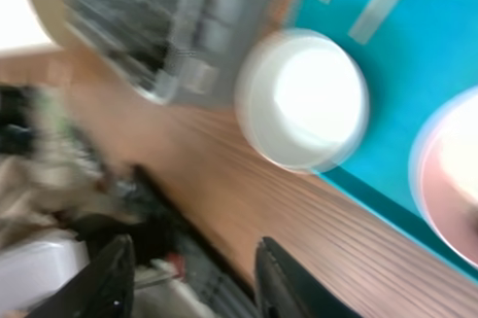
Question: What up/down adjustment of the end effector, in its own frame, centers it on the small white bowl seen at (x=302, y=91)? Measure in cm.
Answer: The up/down move of the end effector in its own frame that lines it up with the small white bowl seen at (x=302, y=91) is 3.0 centimeters down.

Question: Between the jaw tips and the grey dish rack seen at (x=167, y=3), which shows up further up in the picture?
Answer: The grey dish rack seen at (x=167, y=3) is further up in the picture.

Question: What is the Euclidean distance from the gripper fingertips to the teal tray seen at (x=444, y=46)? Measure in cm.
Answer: Close to 26.0 centimeters.

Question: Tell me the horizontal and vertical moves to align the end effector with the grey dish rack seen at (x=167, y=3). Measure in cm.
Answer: I'd say 3.7 centimeters to the left and 4.2 centimeters up.

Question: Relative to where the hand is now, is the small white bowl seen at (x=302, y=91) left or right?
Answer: That's right.

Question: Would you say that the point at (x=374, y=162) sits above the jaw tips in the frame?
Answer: Yes.

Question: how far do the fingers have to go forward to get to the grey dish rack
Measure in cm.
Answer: Roughly 40.5 centimeters ahead of the tips.

